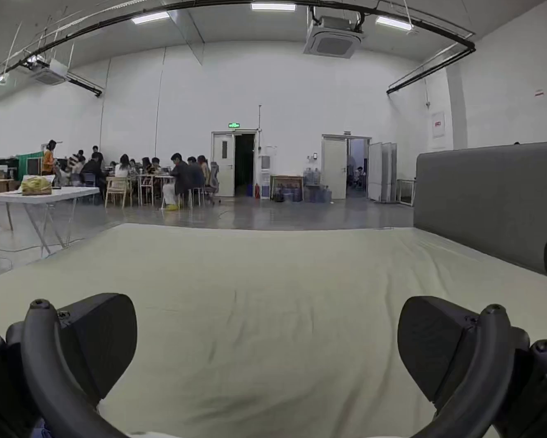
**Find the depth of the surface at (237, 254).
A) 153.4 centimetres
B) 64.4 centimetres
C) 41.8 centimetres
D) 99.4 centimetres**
D

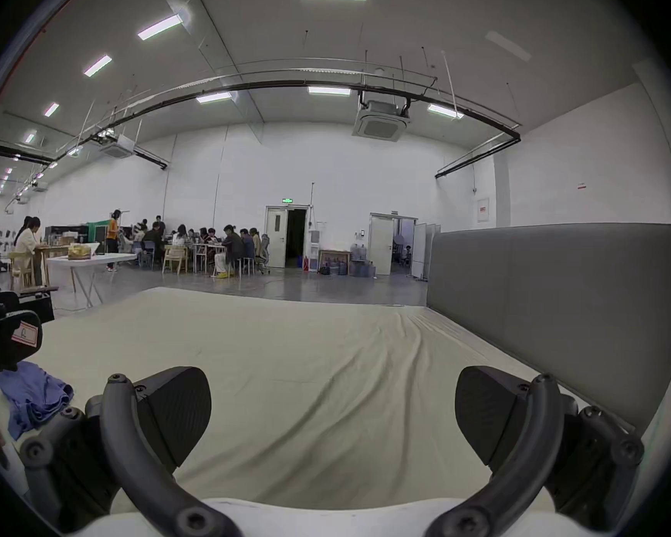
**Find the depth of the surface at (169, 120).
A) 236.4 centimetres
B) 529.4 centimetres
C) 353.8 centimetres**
B

